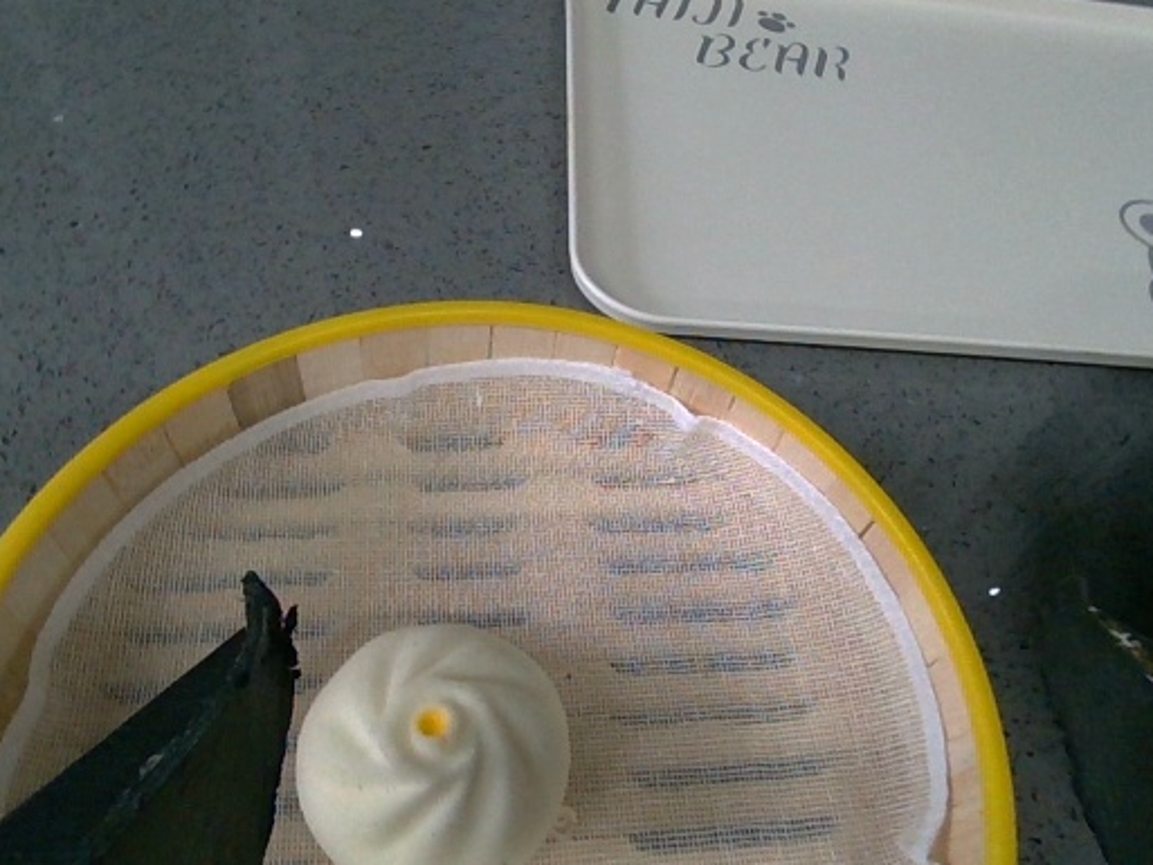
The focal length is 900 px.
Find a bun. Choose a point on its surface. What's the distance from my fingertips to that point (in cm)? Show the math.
Where the fingertips would meet: at (652, 635), depth ≈ 10.2 cm
Bun: at (432, 760), depth ≈ 17.3 cm
Forward = object depth − fingertip depth = 17.3 − 10.2 = 7.1 cm
Right of the fingertips ≈ -3.6 cm
Down from the fingertips ≈ 3.9 cm
Straight-line distance = √(forward² + right² + down²) = √(7.1² + (-3.6)² + 3.9²) = 8.9 cm
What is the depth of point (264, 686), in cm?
9.0
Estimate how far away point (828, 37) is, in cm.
48.8
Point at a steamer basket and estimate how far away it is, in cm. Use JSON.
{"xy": [531, 329], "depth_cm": 24.3}
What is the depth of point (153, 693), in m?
0.20
